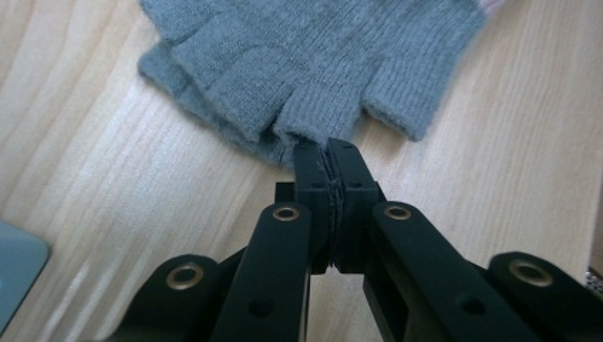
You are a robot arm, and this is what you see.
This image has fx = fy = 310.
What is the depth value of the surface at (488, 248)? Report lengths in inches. 4.8 in
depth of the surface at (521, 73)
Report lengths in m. 0.144 m
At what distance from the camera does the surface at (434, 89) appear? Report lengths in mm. 126 mm
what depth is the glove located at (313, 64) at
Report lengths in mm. 115 mm
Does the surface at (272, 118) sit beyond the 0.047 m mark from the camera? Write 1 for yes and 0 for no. 1
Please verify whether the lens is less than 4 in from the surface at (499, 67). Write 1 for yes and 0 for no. 0
